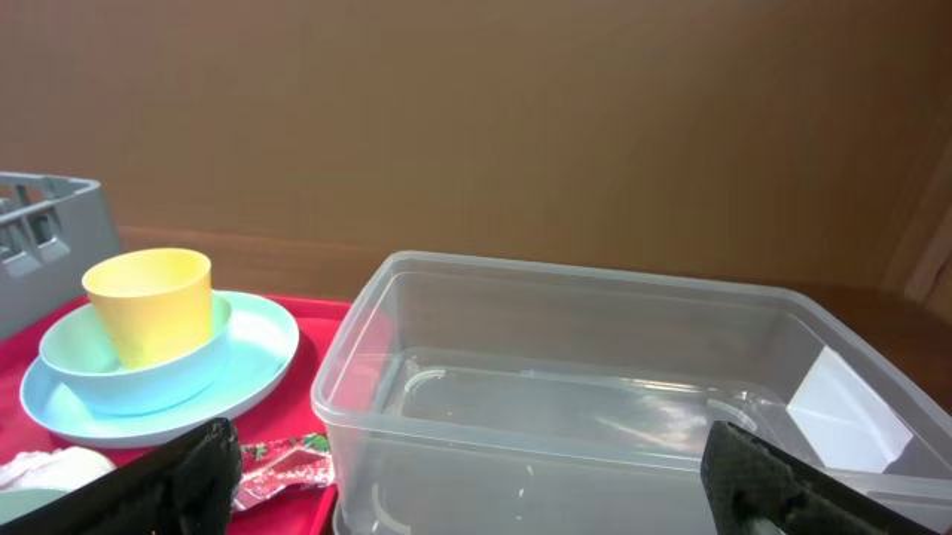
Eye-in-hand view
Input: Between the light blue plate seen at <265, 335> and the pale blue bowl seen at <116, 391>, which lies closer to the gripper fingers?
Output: The pale blue bowl.
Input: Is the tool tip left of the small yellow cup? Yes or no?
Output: No.
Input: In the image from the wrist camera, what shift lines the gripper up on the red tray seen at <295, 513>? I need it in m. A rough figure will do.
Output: 0.10 m to the left / 0.17 m down.
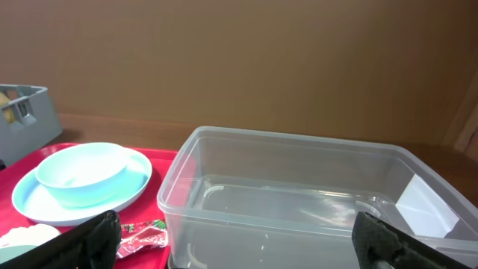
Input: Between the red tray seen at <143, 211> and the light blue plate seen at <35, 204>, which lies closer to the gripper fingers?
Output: The red tray.
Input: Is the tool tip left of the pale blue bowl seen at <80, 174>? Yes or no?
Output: No.
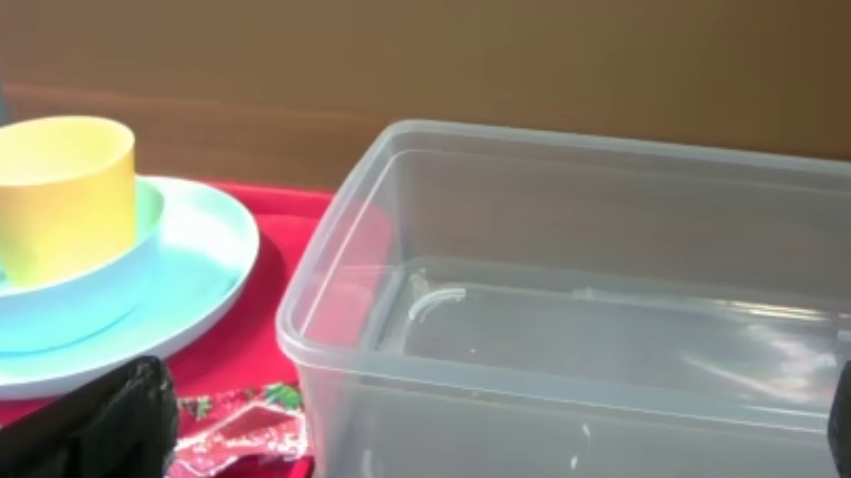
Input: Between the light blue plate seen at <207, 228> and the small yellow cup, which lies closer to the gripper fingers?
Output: The small yellow cup.
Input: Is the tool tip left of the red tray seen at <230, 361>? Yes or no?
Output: No.
